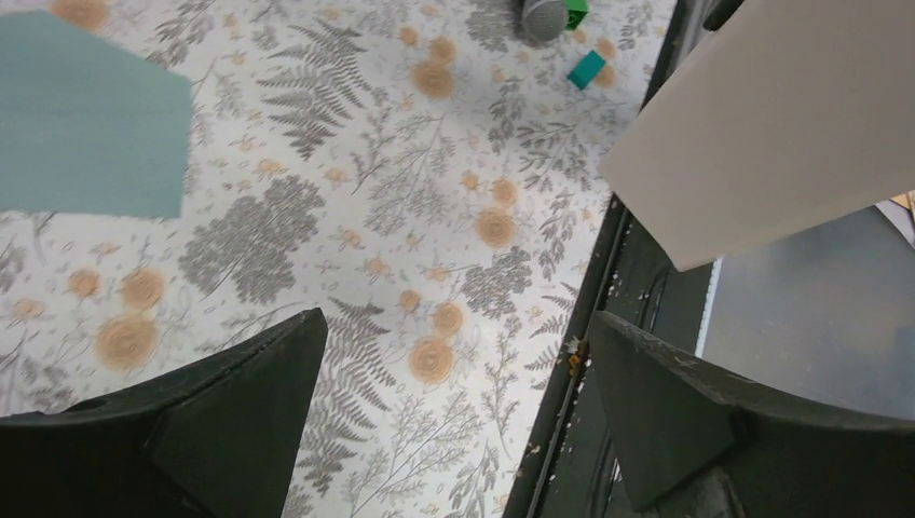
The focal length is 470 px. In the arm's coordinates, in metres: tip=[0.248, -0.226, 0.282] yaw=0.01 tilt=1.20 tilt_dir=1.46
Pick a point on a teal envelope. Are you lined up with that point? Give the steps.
Teal envelope: at (93, 105)
Going straight down, the gripper lands at: (364, 379)
Offset right in the image ≈ -0.238 m
Offset up in the image ≈ 0.213 m
Image right, in the arm's axes = (cos(yaw), sin(yaw)) = (cos(0.01), sin(0.01)) = (1.000, 0.010)
Image up, in the arm's axes = (-sin(yaw), cos(yaw)) = (-0.010, 1.000)
Move = offset right × image right + offset up × image up = -0.238 × (1.000, 0.010) + 0.213 × (-0.010, 1.000) = (-0.240, 0.211) m
Goal = tip + move = (0.248, -0.226) + (-0.240, 0.211) = (0.008, -0.015) m
Distance to move = √((-0.240)² + 0.211²) = 0.320 m
Lined up (within 0.02 m)? 0.320 ≥ 0.02, so no
